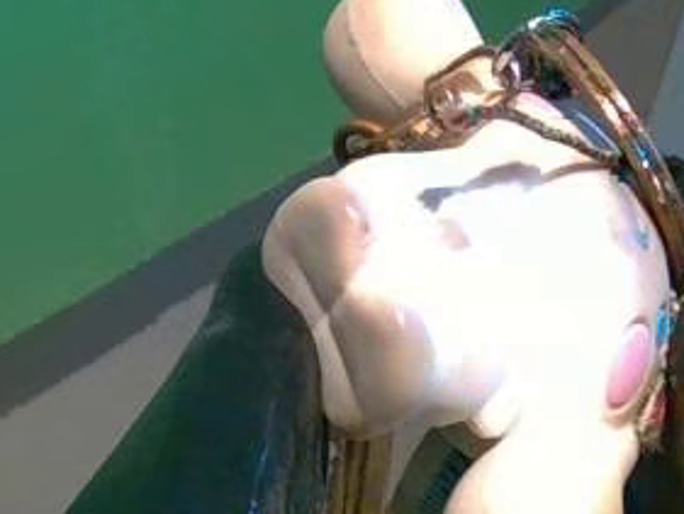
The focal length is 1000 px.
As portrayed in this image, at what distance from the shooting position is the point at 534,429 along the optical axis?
80mm

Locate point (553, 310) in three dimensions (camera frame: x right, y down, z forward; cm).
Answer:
(1.8, 0.5, 8.2)

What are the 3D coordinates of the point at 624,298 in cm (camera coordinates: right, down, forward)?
(2.4, 0.4, 8.4)

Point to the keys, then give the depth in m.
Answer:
(495, 334), 0.080 m

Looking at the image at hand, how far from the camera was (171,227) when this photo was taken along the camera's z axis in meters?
0.405

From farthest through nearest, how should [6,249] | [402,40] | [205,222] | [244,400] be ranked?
[205,222] > [6,249] > [402,40] > [244,400]

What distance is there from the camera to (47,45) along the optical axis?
31.4 centimetres

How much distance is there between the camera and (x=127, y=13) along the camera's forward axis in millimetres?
329

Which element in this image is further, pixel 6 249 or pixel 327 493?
pixel 6 249

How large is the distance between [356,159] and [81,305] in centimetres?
32.8

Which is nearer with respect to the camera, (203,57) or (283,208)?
(283,208)

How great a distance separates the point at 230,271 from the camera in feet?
0.305

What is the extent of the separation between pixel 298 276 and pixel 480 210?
0.055 ft

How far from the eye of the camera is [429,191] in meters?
0.085

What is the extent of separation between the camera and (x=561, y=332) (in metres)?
0.082

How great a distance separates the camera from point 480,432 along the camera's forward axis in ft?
0.264
